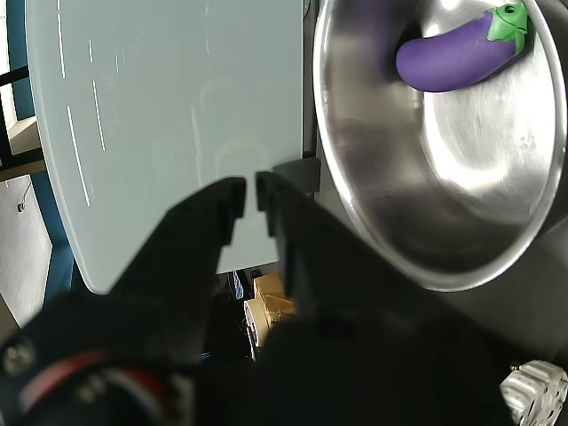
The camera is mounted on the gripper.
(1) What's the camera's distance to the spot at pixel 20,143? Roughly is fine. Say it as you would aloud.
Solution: Three hundred sixty-three centimetres.
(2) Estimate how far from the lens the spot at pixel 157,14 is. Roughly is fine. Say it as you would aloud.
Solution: Thirty-nine centimetres.
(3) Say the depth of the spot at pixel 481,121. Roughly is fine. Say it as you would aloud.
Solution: Twenty-five centimetres.
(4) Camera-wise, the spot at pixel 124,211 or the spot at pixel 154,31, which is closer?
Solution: The spot at pixel 154,31.
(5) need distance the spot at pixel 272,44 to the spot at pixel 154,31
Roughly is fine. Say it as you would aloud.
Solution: Fifteen centimetres.
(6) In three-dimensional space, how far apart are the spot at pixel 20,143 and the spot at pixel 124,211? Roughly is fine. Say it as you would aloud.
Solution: Four hundred twenty-eight centimetres.
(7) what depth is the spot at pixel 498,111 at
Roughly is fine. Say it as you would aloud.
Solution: Twenty-three centimetres.
